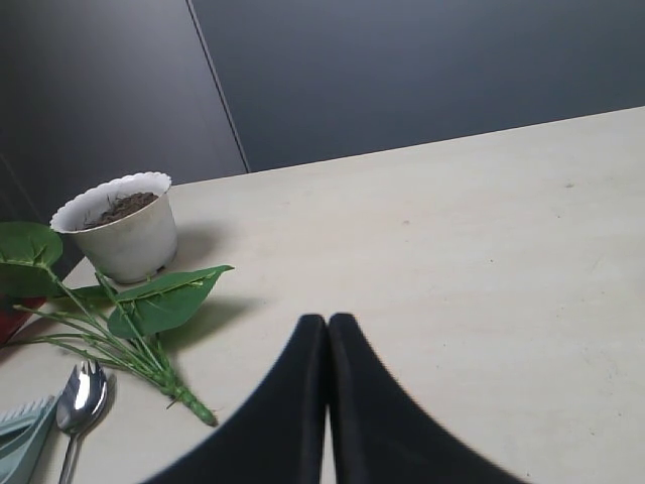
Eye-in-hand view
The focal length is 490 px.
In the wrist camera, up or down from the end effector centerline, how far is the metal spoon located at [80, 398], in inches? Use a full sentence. In the wrist view, the vertical jog that puts the tool tip in line with the metal spoon located at [80, 398] is 8.1 inches down.
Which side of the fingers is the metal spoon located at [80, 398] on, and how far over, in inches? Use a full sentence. The left/right gap between the gripper fingers and the metal spoon located at [80, 398] measures 7.7 inches to the left.
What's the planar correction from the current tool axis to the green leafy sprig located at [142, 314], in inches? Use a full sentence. In the gripper's own frame, pointing the fingers straight at the green leafy sprig located at [142, 314] calls for a shift of 6.3 inches to the left and 6.5 inches down.
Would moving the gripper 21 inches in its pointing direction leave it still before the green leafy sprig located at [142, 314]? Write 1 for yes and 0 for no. 0
